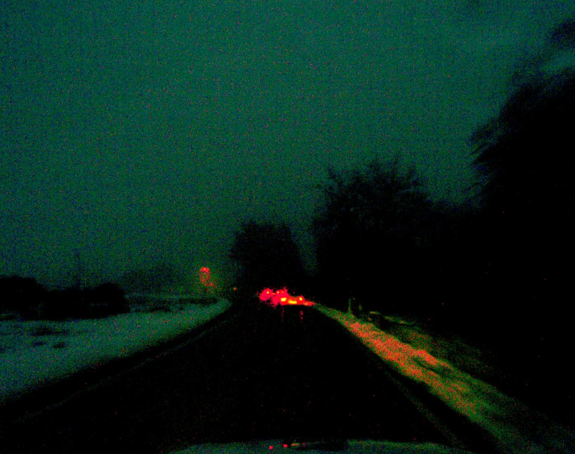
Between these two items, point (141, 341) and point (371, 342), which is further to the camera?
point (141, 341)

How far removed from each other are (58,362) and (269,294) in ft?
114

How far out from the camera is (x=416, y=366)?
6720mm

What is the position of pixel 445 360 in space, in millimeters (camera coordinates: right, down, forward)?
(2887, 2388, 6911)

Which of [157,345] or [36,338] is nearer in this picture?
[157,345]

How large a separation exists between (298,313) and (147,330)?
13384mm

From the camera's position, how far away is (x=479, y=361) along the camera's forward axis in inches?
222

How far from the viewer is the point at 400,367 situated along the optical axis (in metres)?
6.89

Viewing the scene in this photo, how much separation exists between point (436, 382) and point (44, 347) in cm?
929

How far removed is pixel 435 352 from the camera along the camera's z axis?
24.4 ft

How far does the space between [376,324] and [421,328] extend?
4778mm

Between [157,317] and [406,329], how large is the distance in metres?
12.8

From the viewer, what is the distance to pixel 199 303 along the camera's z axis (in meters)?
30.3

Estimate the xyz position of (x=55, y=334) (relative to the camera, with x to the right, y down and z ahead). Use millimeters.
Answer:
(-7067, 3309, 12570)

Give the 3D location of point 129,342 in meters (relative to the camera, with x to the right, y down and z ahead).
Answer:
(-4.30, 3.19, 11.13)

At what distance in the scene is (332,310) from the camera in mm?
22854

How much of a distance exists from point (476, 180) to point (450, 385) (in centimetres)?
292

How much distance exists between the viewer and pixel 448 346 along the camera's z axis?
687 centimetres

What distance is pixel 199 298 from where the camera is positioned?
3298cm

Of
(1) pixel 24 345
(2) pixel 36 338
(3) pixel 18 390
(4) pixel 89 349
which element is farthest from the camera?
(2) pixel 36 338

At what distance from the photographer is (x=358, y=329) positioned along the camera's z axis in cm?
1281

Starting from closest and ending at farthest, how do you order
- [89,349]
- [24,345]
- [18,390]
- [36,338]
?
[18,390] → [89,349] → [24,345] → [36,338]

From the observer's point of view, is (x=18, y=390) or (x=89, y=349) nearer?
(x=18, y=390)
